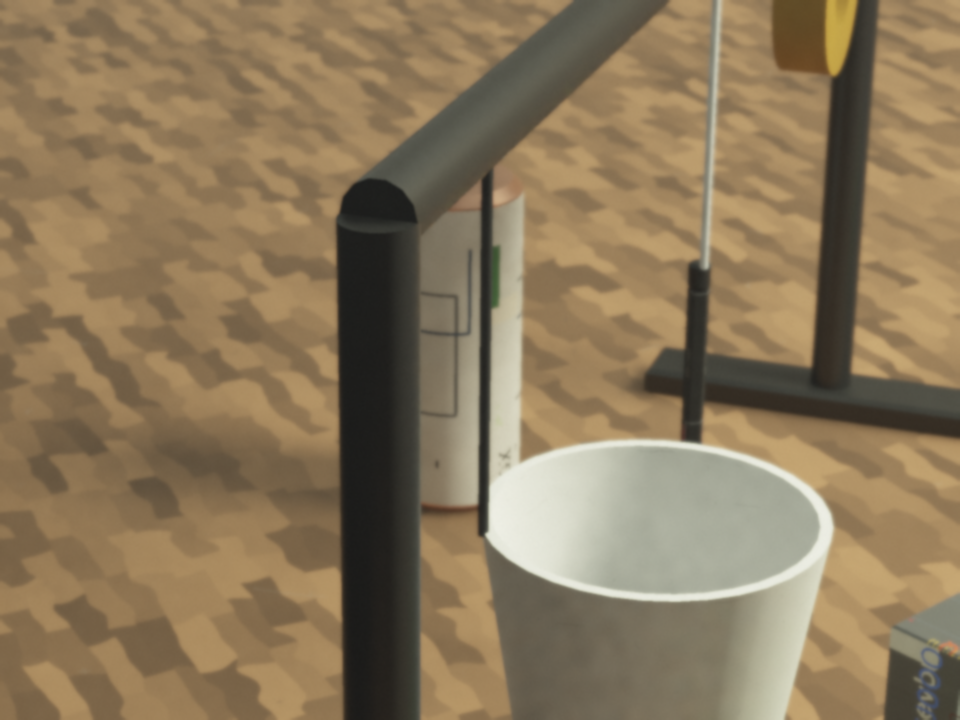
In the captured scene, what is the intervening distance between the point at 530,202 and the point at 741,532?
67.9 centimetres

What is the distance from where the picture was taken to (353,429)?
53.0 centimetres

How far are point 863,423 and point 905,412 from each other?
0.020m

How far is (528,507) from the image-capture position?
2.159 ft

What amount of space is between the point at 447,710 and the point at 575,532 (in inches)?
8.04

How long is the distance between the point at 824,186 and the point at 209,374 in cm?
28.6

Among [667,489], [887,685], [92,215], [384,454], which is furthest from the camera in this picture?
[92,215]

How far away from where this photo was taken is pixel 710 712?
61.2cm

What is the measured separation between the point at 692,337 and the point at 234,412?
312mm

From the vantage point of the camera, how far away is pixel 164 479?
40.16 inches

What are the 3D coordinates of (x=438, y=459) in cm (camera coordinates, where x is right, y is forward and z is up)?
(-1.6, 98.2, -3.9)

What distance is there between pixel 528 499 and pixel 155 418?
444 mm

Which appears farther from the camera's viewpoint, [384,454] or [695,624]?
[695,624]

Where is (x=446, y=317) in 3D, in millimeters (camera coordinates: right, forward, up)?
(-13, 957, 16)

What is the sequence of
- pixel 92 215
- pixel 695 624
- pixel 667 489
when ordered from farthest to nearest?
pixel 92 215 > pixel 667 489 > pixel 695 624

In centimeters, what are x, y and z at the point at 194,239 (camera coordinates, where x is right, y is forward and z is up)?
(-14.6, 127.5, 6.2)

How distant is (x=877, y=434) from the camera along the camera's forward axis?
1066 millimetres

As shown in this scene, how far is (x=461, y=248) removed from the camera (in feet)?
3.104

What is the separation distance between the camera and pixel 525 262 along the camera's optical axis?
1.250 meters

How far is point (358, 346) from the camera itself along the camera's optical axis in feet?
1.712

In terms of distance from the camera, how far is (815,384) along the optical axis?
3.551ft
